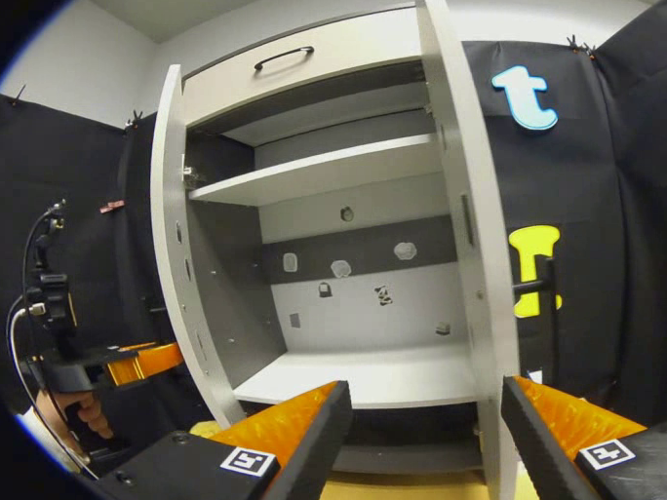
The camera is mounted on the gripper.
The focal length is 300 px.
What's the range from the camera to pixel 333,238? 52.8cm.
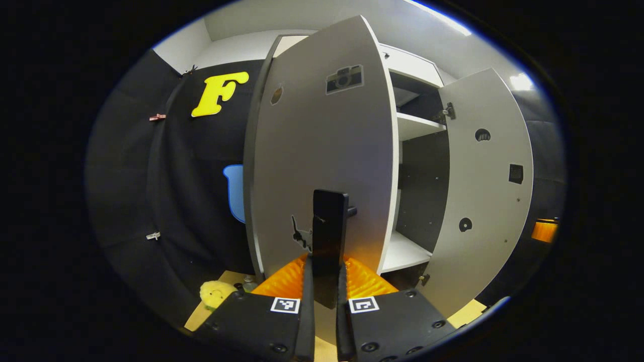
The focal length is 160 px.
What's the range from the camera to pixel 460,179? 30.7cm.
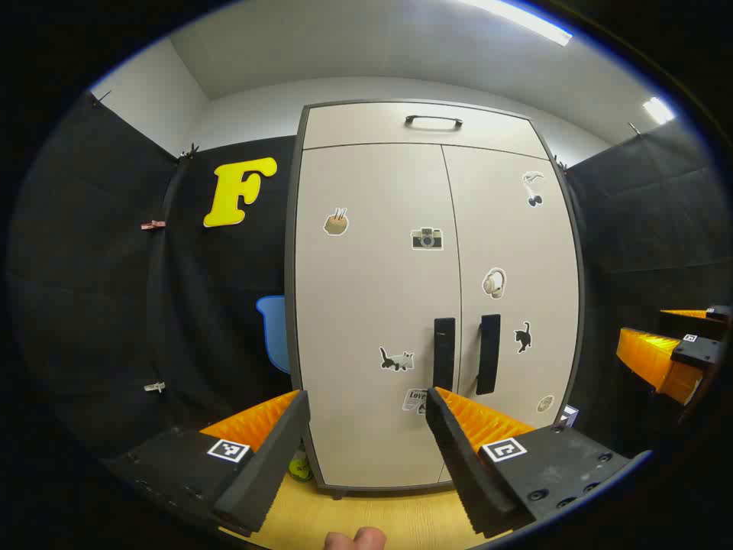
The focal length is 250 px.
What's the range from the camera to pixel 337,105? 40.7cm.
